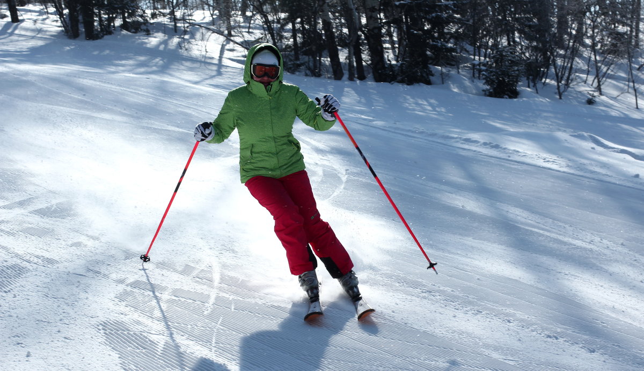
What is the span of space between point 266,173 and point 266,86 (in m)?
0.56

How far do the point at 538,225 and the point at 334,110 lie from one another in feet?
7.95

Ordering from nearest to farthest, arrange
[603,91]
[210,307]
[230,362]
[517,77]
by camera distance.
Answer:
1. [230,362]
2. [210,307]
3. [517,77]
4. [603,91]

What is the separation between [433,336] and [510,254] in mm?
1385

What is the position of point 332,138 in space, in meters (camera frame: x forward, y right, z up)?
(6.83, 0.15, 0.66)

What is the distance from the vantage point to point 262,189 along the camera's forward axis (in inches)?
120

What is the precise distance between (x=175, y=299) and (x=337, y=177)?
2.71 metres

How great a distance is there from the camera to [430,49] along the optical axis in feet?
54.4

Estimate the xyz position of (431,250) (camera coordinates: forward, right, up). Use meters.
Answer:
(3.86, 0.87, -0.52)

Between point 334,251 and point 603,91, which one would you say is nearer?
point 334,251

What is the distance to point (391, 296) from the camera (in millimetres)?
3191

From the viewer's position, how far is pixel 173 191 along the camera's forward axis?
15.6 feet

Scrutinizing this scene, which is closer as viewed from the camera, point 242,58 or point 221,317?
point 221,317

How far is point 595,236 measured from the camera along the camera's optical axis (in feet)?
13.7

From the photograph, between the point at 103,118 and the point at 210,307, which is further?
the point at 103,118

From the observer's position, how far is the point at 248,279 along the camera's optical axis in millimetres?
3334

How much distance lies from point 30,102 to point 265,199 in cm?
560

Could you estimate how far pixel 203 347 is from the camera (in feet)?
8.63

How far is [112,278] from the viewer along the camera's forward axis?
3.19 m

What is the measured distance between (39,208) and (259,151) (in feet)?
7.20

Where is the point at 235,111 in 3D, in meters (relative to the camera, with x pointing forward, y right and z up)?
(3.13, -0.56, 0.48)

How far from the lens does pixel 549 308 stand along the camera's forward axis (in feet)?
10.2

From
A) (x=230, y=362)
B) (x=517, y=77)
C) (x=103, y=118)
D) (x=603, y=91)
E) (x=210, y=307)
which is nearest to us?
(x=230, y=362)
